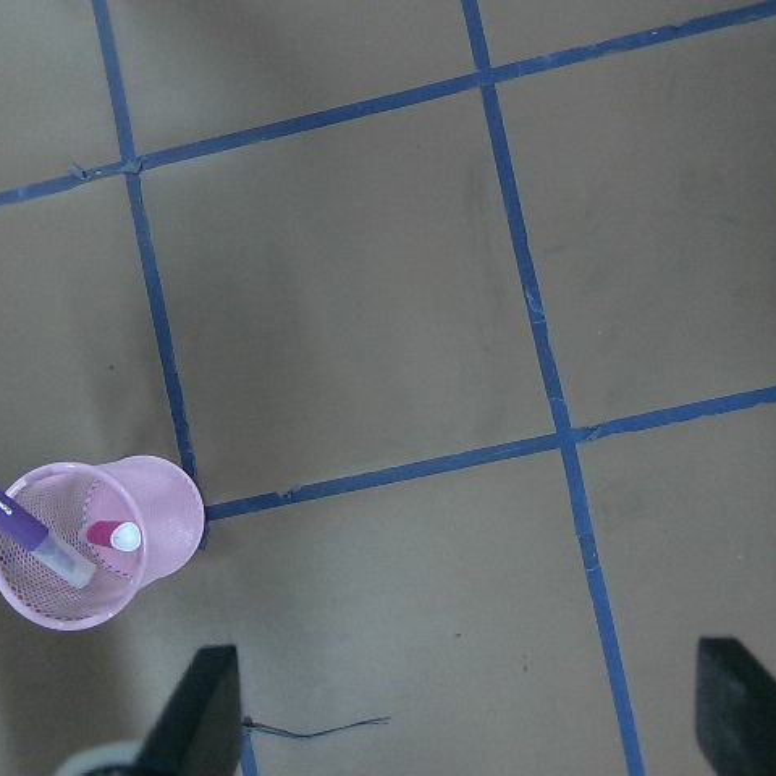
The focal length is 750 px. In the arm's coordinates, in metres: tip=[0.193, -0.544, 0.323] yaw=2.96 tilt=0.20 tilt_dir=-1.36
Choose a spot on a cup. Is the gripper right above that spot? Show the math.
Cup: at (152, 484)
Spot straight below the gripper: (469, 513)
Gap right in the image ~ -0.186 m
Gap up in the image ~ 0.027 m
Image right, in the arm's axes = (cos(yaw), sin(yaw)) = (cos(2.96), sin(2.96)) = (-0.984, 0.181)
Image up, in the arm's axes = (-sin(yaw), cos(yaw)) = (-0.181, -0.984)
Move = gap right * image right + gap up * image up = -0.186 * (-0.984, 0.181) + 0.027 * (-0.181, -0.984) = (0.178, -0.060) m
New position = tip + move = (0.193, -0.544) + (0.178, -0.060) = (0.371, -0.604) m
Length of the move = sqrt(0.178**2 + (-0.060)**2) = 0.188 m
Lined up (within 0.02 m)? 0.188 >= 0.02, so no
